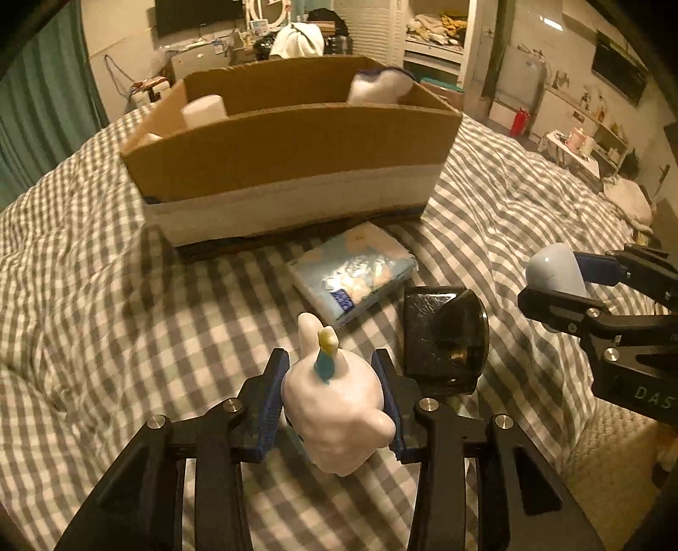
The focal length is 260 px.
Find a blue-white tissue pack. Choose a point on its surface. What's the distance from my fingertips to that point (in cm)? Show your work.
Where the fingertips would meet: at (328, 358), depth ≈ 13.1 cm
Blue-white tissue pack: at (347, 274), depth ≈ 16.1 cm
Forward = object depth - fingertip depth = 16.1 - 13.1 = 3.0 cm
Right of the fingertips ≈ 1.2 cm
Down from the fingertips ≈ -4.4 cm
Straight-line distance = √(forward² + right² + down²) = √(3.0² + 1.2² + (-4.4)²) = 5.5 cm
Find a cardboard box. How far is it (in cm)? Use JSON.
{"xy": [295, 157], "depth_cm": 13.3}
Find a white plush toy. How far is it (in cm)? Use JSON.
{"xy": [333, 396], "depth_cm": 7.8}
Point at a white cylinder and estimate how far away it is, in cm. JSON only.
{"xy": [208, 109], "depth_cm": 14.0}
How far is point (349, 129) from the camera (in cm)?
12.6
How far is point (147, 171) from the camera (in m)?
0.108
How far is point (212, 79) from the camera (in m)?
0.192
